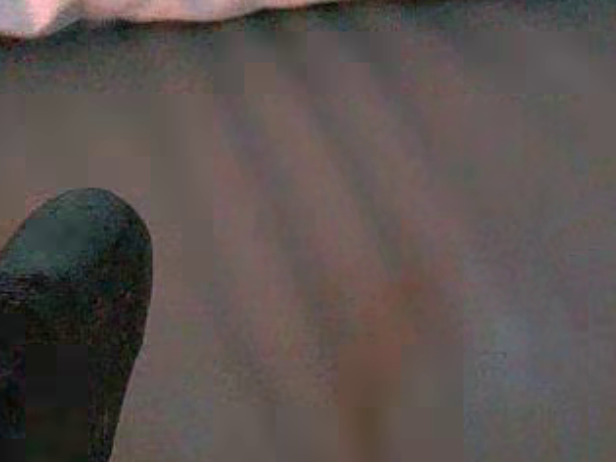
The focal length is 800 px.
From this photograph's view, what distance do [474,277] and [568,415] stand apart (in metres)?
0.036

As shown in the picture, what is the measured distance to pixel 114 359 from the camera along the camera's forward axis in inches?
3.51

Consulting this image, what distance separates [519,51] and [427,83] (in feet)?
0.090

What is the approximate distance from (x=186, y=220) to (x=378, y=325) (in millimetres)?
45

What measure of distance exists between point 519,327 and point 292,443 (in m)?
0.054

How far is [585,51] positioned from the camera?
0.645ft

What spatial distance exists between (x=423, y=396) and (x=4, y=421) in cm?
11.1

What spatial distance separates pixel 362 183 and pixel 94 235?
3.63 inches

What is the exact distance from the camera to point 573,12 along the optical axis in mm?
201

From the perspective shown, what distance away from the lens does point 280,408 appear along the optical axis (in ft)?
0.512

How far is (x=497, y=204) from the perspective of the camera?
0.177 m

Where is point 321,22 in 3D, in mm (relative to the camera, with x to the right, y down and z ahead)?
(3, -50, 187)

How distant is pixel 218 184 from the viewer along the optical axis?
6.58 inches

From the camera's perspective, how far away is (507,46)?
193mm

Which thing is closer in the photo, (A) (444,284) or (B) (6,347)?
(B) (6,347)

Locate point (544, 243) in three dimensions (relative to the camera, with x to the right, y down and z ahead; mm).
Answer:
(53, 3, 176)

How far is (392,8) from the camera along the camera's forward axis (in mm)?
192

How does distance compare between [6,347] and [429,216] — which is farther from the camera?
[429,216]

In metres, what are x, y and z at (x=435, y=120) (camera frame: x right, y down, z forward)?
(0.030, -0.026, 0.182)

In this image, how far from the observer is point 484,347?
0.549 feet
